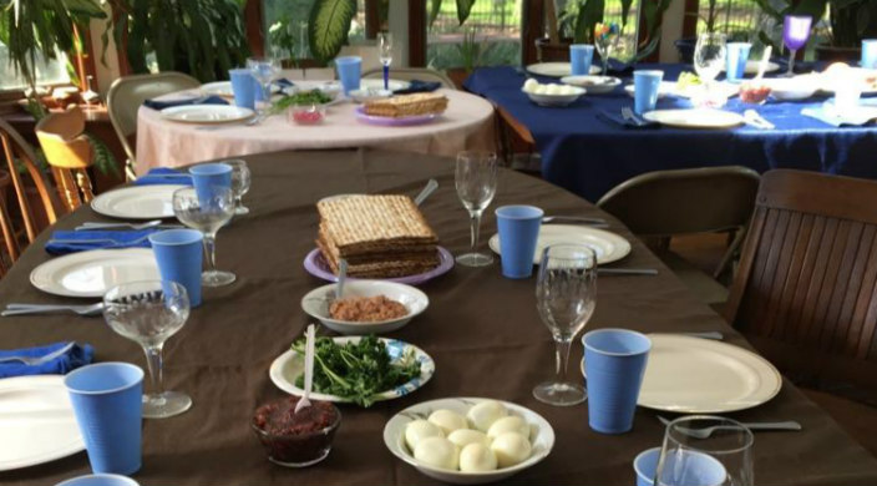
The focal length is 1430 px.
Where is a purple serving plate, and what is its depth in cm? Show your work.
Pixel: (415, 279)
Edge pixels: (304, 267), (450, 269)
Span in pixels = √((450 - 304)² + (269 - 267)²) = 146 px
Actual span ≈ 22.3 cm
Distance from the camera = focal length × actual span / span in pixels = 1430 × 22.3 / 146 = 218.4 cm
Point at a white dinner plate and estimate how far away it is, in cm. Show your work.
Pixel: (704, 376)
Edge pixels: (582, 366), (781, 381)
Span in pixels = √((781 - 582)² + (381 - 366)²) = 200 px
Actual span ≈ 25.1 cm
Distance from the camera = focal length × actual span / span in pixels = 1430 × 25.1 / 200 = 179.5 cm
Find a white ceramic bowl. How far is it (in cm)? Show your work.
Pixel: (365, 289)
Edge pixels: (302, 308), (429, 302)
Span in pixels = √((429 - 302)² + (308 - 302)²) = 127 px
Actual span ≈ 17.9 cm
Distance from the camera = focal length × actual span / span in pixels = 1430 × 17.9 / 127 = 201.6 cm
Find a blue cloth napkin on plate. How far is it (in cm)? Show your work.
Pixel: (96, 241)
Edge pixels: (46, 243), (161, 229)
Span in pixels = √((161 - 46)² + (243 - 229)²) = 116 px
Actual span ≈ 18.6 cm
Distance from the camera = focal length × actual span / span in pixels = 1430 × 18.6 / 116 = 229.3 cm
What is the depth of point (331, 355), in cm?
178.2
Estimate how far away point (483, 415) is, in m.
1.643
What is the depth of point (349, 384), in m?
1.732
